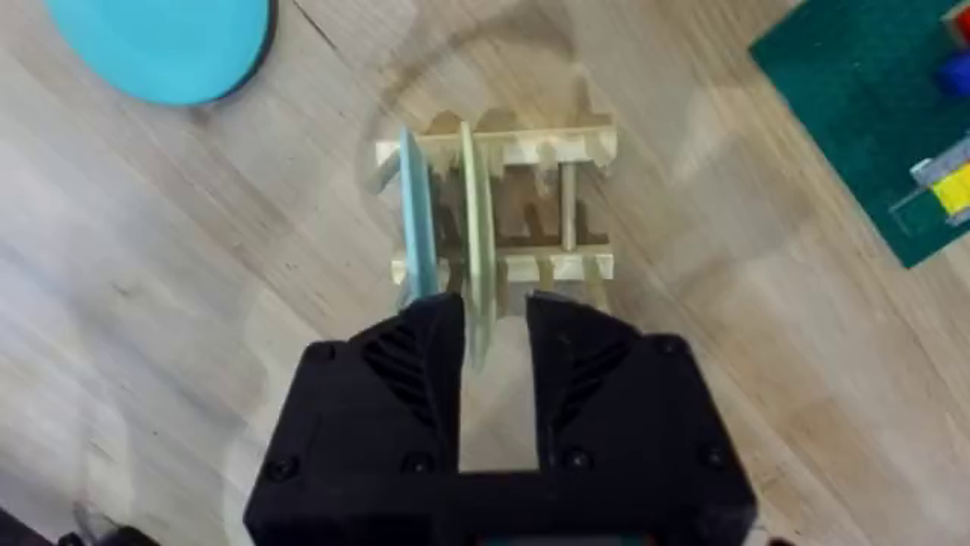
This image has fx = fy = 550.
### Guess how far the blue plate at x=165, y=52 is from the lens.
0.287 m

